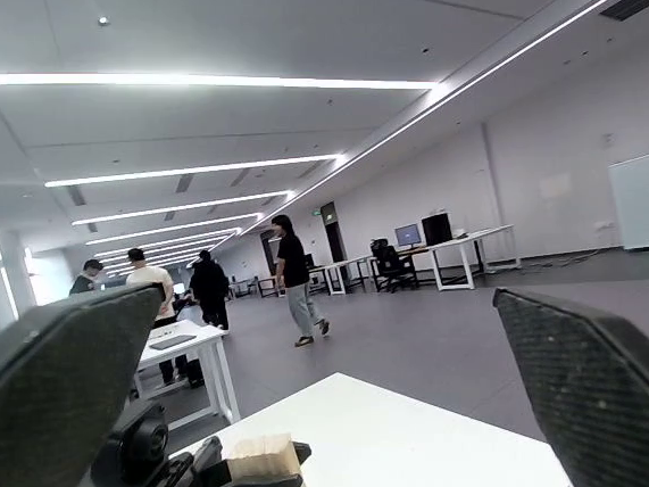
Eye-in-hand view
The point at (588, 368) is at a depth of 5.9 centimeters.
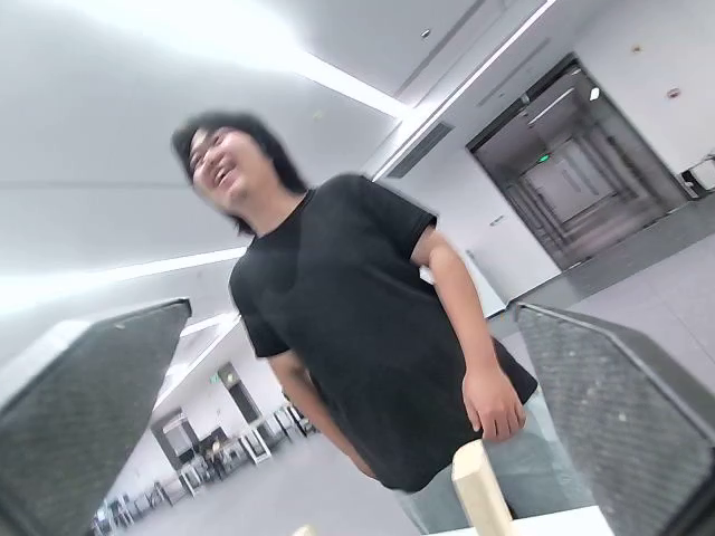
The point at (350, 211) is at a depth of 73.2 centimeters.
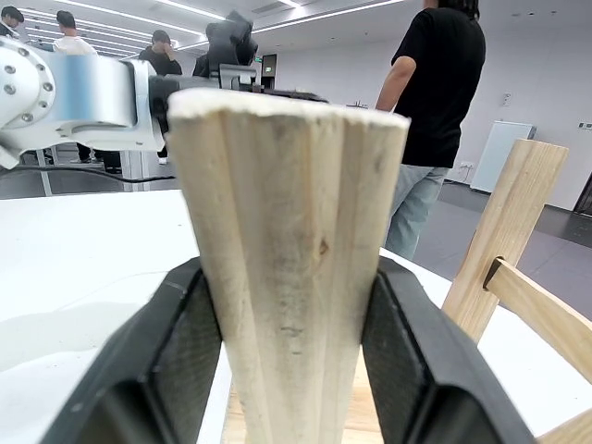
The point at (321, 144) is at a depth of 5.8 centimeters.
